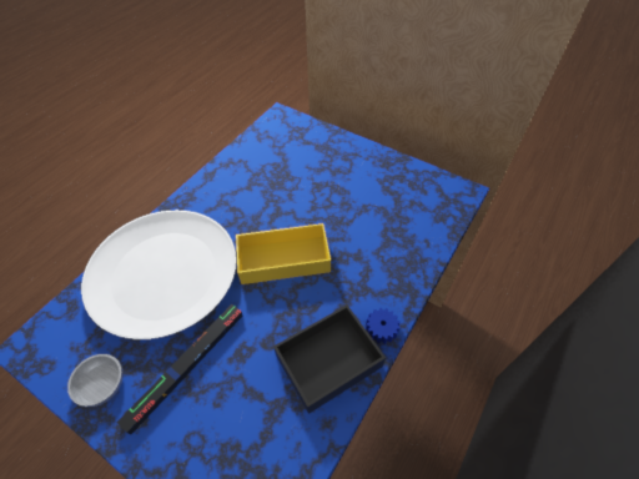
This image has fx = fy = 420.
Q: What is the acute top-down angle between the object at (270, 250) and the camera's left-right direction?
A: 9°
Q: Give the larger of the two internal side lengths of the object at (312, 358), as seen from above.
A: 0.12 meters
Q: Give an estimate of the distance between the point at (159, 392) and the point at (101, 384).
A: 0.09 meters
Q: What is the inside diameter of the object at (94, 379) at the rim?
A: 0.07 meters
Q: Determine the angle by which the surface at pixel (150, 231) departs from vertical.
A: 69°
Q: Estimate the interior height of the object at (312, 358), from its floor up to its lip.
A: 0.03 meters
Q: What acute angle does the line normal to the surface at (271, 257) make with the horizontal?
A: 90°
